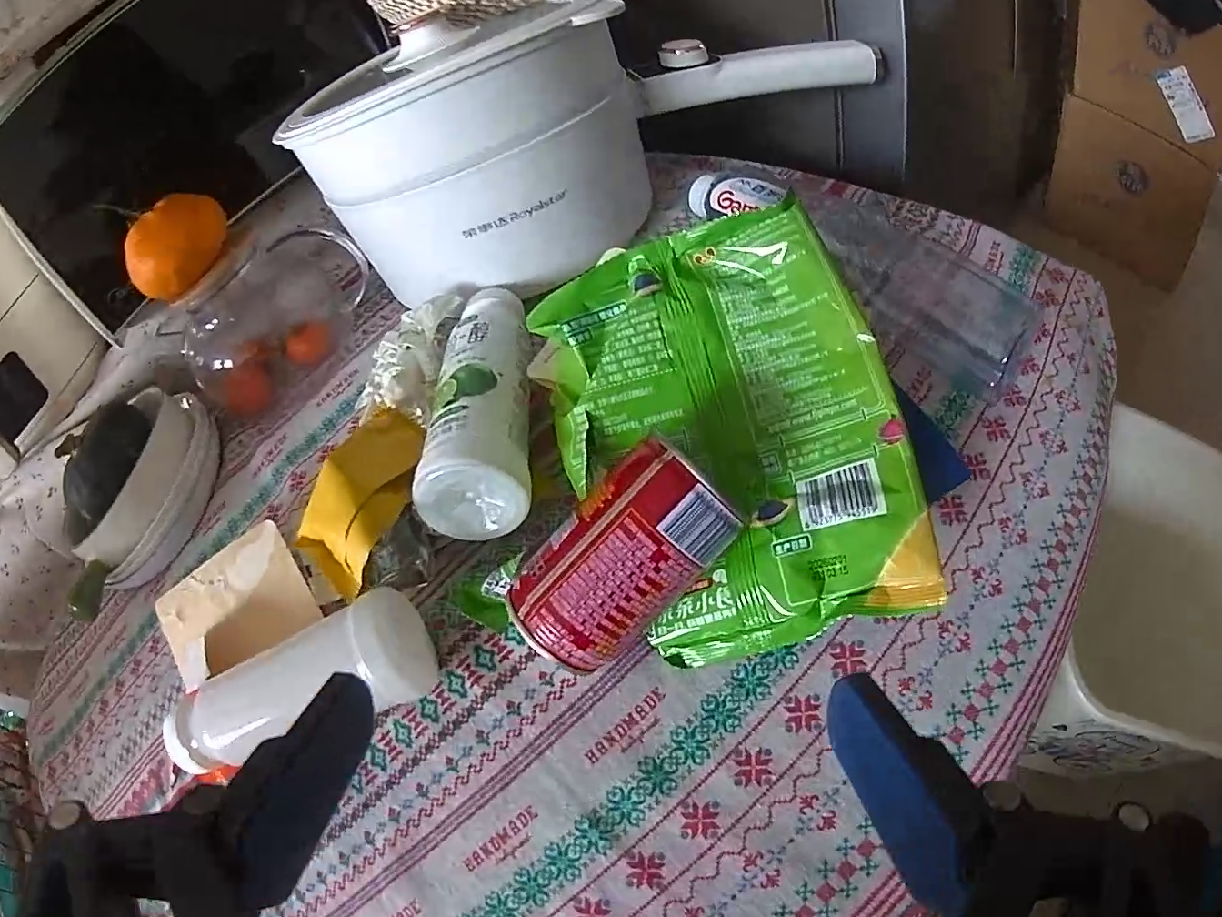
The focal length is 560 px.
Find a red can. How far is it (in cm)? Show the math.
Pixel: (622, 562)
Opposite edges: (536, 649), (700, 475)
Span in the image = sqrt((700 - 536)**2 + (649 - 475)**2) = 239 px
Physical span ~ 8.2 cm
Depth = focal length * physical span / span in the image = 560 * 8.2 / 239 = 19.2 cm
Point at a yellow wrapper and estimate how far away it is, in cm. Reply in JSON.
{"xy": [363, 498], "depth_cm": 21.5}
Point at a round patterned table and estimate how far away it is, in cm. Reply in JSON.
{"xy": [622, 862], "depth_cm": 18.2}
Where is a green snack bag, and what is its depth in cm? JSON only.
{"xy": [740, 408], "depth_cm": 21.9}
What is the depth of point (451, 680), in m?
0.237
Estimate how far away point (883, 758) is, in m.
0.086
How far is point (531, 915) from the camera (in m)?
0.178
